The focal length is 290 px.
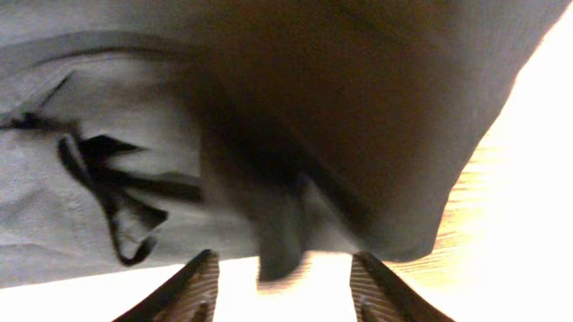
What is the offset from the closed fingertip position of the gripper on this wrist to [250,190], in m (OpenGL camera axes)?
(-0.020, 0.016, -0.077)

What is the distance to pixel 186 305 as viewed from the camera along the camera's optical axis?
2.75 inches

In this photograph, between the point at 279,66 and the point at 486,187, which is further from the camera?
the point at 486,187

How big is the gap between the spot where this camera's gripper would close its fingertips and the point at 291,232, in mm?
97

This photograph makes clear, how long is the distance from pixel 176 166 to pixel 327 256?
0.393 ft

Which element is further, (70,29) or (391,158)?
(391,158)

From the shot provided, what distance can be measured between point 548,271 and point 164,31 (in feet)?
1.07

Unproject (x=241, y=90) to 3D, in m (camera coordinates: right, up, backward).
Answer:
(-0.022, 0.035, -0.147)

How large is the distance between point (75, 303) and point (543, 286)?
378mm

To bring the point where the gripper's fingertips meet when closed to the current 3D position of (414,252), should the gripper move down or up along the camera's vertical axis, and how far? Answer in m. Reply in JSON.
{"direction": "down", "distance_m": 0.032}

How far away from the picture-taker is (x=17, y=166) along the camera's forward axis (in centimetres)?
14.1

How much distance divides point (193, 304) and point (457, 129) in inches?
6.30

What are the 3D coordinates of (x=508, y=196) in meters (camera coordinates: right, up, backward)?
(0.150, -0.024, -0.193)

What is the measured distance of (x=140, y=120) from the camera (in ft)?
0.48

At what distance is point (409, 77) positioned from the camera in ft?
0.49

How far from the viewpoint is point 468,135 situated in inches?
6.57

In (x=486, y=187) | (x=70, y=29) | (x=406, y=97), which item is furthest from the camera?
(x=486, y=187)

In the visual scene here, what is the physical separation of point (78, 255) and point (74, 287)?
0.07 meters

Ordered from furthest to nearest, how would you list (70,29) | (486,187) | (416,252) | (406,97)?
(416,252), (486,187), (406,97), (70,29)

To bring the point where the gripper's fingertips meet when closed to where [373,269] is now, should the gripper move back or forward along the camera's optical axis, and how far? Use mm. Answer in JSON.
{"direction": "back", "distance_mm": 18}

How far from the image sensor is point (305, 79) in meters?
0.15

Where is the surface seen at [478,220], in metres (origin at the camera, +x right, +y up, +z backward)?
(0.136, -0.043, -0.202)

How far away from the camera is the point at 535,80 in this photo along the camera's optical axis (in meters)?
0.15

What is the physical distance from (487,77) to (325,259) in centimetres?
15.0

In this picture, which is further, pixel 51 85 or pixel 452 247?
pixel 452 247

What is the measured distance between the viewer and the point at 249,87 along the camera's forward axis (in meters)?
0.15

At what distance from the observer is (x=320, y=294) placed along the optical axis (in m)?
0.23
